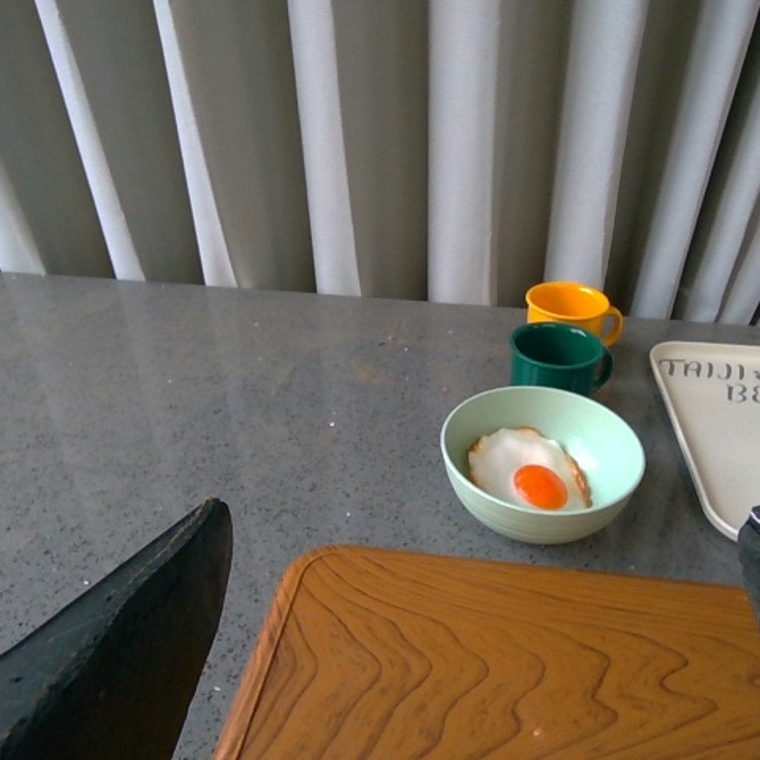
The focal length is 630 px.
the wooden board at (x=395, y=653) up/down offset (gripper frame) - 21.2 cm down
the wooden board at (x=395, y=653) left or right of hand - left
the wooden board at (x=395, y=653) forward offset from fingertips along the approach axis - 13.7 cm
